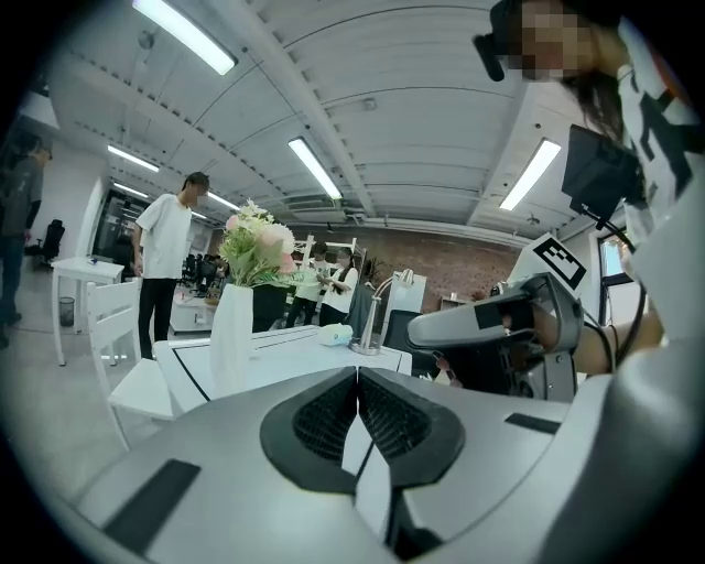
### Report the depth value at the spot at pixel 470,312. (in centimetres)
11.3 centimetres

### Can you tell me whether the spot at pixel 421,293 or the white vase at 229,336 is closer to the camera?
The white vase at 229,336

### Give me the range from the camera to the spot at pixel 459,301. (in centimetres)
266.2 centimetres

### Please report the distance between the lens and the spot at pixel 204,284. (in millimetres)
3011 millimetres

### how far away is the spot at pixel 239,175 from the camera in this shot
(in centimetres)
265.3 centimetres

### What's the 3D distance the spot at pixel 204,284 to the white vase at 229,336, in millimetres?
4238 millimetres

